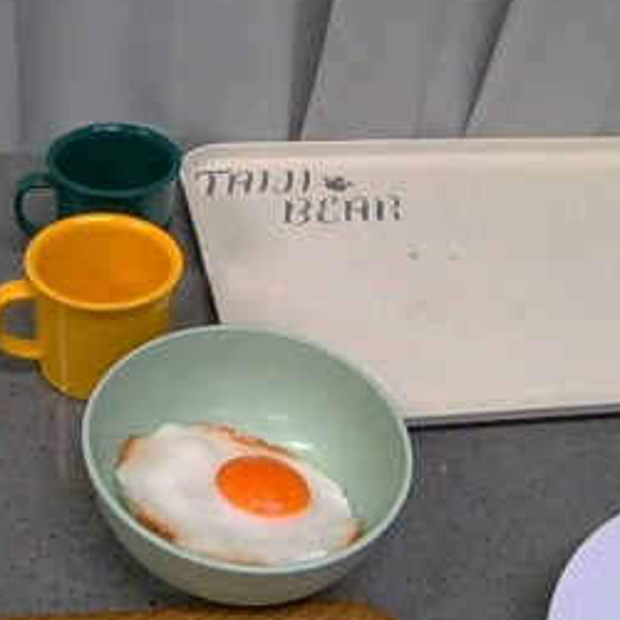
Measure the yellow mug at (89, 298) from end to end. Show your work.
Physical span ≈ 9.0 cm
Edge pixels: (39, 365), (148, 220)
Span in the image = √((148 - 39)² + (365 - 220)²) = 181 px
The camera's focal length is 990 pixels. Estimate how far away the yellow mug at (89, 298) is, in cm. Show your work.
Distance = focal length · physical span / span in the image = 990 · 9.0 / 181 = 49.2 cm
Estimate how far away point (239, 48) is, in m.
0.65
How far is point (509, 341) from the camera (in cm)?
55.2
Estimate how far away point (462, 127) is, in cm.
71.0
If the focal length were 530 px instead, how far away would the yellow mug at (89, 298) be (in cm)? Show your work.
Distance = focal length · physical span / span in the image = 530 · 9.0 / 181 = 26.4 cm
